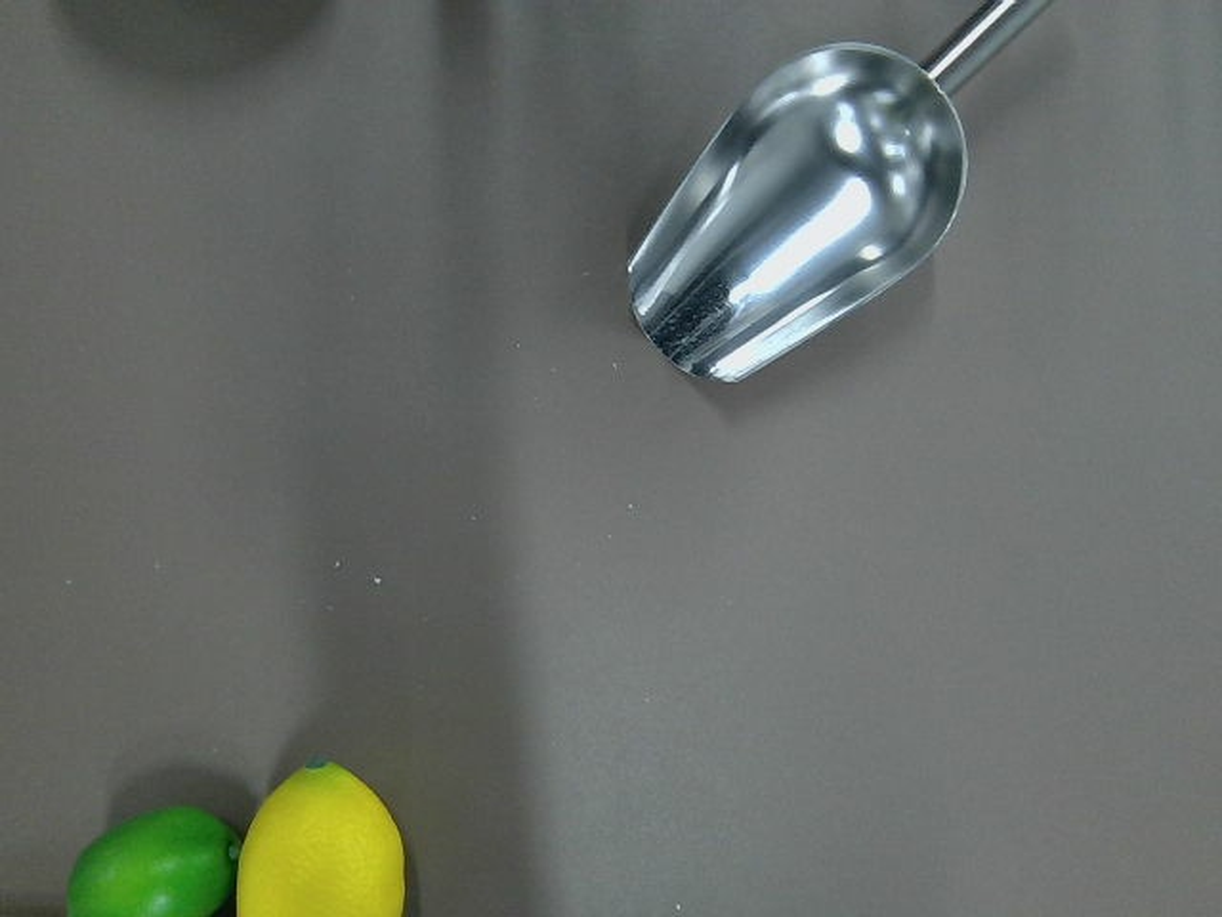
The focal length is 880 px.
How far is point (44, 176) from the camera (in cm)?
39.6
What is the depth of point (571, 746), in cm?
39.4
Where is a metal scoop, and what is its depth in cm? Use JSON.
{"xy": [825, 190], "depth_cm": 36.4}
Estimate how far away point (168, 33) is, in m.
0.394
